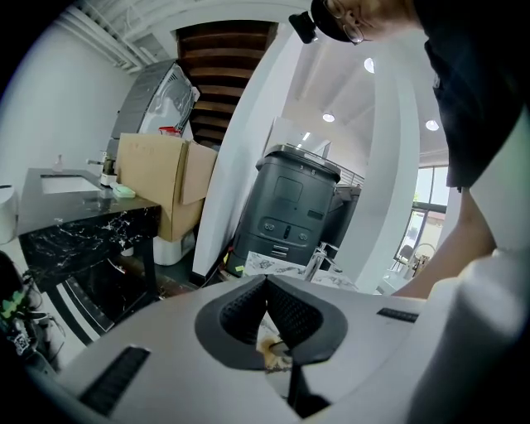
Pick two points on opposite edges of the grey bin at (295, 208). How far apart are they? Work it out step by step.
Real size ≈ 53.6 cm
Edges: (245, 204), (323, 228)
Size in pixels = √((323 - 245)² + (228 - 204)²) = 82 px
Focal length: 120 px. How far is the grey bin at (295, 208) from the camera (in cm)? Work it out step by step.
Depth = focal length × real size / size in pixels = 120 × 53.6 / 82 = 78.4 cm
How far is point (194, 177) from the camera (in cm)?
48.9
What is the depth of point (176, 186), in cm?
44.1
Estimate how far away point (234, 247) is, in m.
0.83
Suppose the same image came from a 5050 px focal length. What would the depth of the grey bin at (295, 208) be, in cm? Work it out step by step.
Depth = focal length × real size / size in pixels = 5050 × 53.6 / 82 = 3301.0 cm
